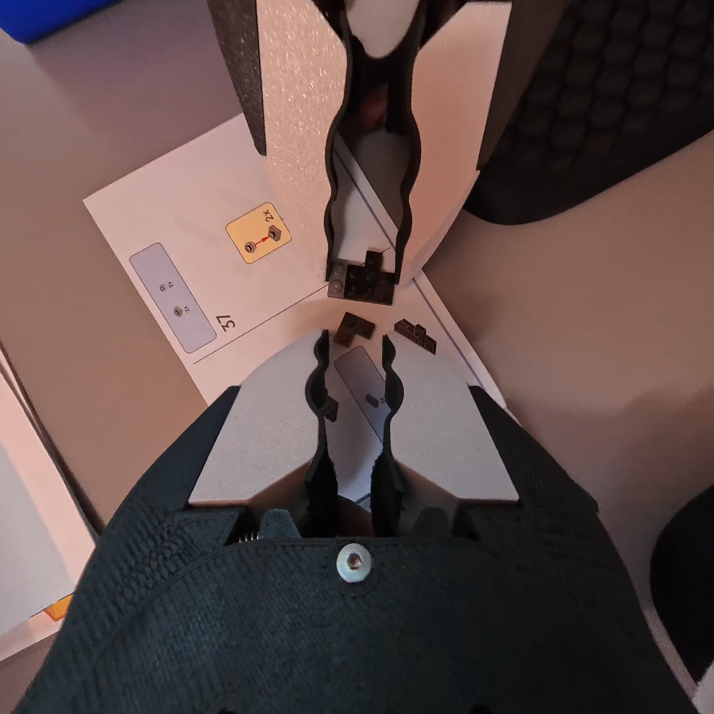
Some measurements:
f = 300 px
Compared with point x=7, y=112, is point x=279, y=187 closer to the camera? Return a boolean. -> True
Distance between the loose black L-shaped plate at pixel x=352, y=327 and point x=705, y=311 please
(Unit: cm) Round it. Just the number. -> 19
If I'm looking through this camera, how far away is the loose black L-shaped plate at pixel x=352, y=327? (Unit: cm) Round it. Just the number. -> 15
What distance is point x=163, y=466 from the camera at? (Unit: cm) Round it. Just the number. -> 7
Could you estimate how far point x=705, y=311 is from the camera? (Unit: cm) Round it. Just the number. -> 16
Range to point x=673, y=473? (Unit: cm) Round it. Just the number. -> 16
